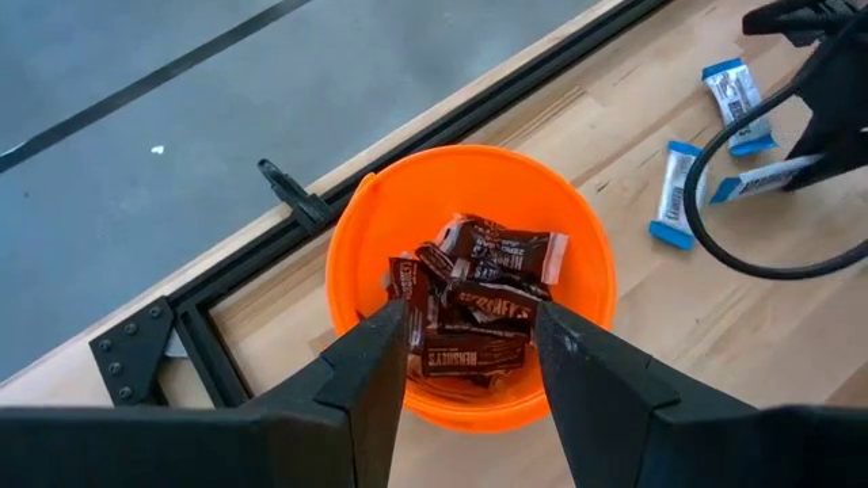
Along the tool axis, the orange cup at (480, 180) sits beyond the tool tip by 17 cm.
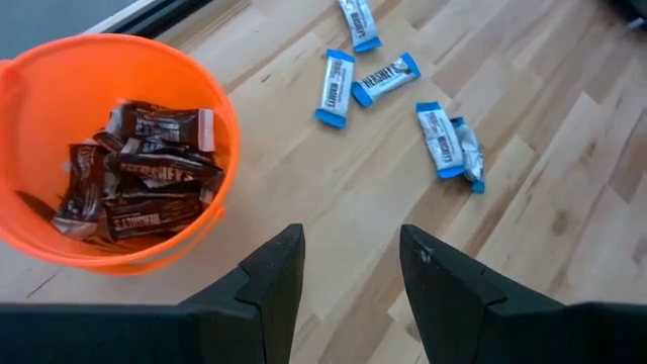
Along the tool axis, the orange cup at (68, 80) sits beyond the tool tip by 13 cm.
